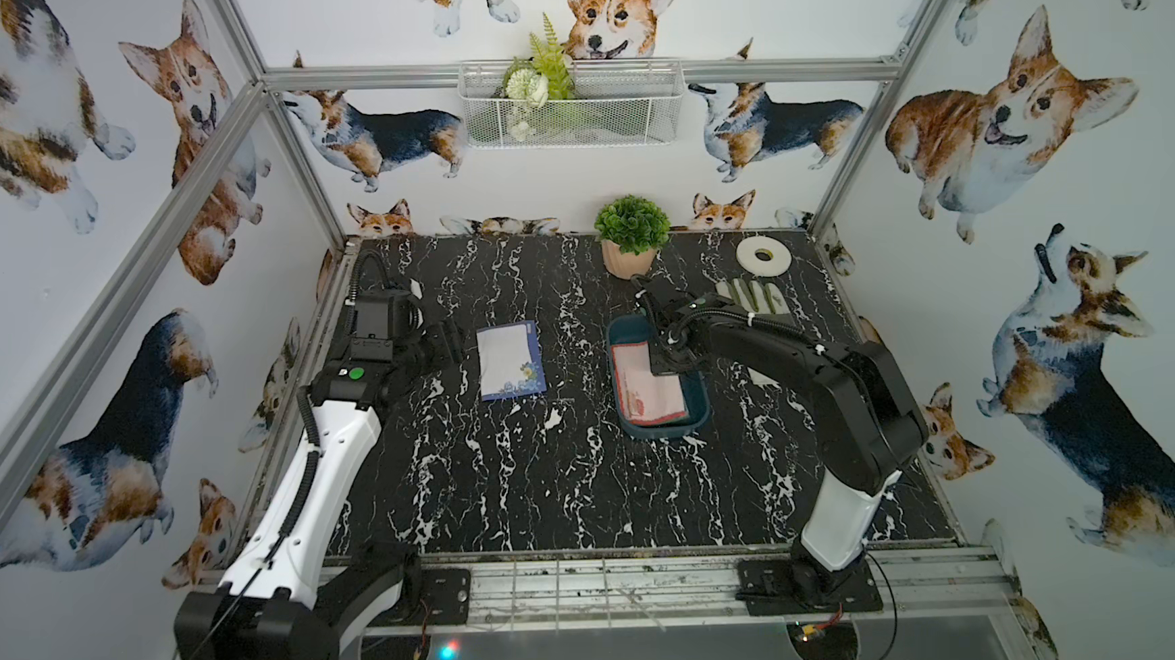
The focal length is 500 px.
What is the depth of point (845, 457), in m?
0.497
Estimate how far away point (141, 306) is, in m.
0.628
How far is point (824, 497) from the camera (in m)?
0.594
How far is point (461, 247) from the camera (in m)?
1.221
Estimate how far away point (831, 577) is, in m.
0.640
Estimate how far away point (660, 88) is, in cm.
95.8
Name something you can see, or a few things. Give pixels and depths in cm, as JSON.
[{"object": "white tape roll", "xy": [758, 256], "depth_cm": 118.9}, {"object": "green artificial potted plant", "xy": [630, 230], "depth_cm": 101.3}, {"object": "artificial fern with flower", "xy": [530, 82], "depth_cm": 83.2}, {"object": "beige ribbed plant pot", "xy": [629, 266], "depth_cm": 110.7}, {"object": "aluminium frame post", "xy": [235, 23], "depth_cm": 84.7}]
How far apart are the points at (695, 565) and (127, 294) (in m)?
0.866
